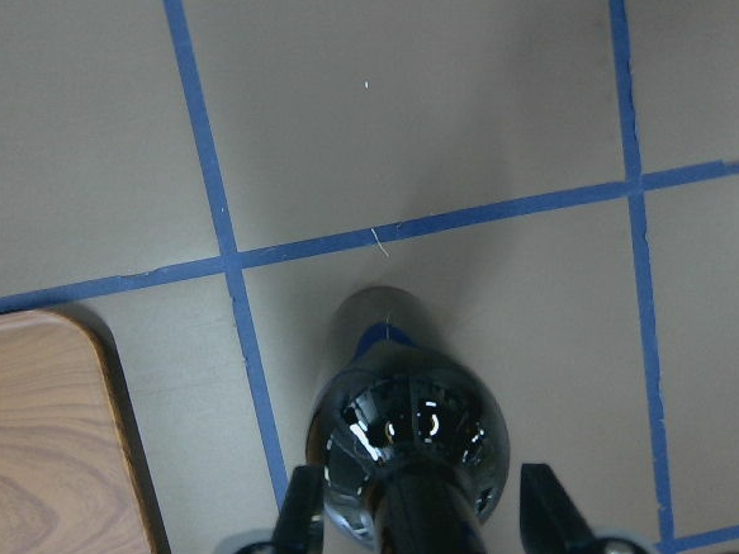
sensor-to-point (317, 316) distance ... 35.2 centimetres.
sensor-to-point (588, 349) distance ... 36.1 centimetres.
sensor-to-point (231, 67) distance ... 32.7 centimetres.
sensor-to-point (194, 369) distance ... 35.4 centimetres.
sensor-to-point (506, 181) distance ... 34.2 centimetres.
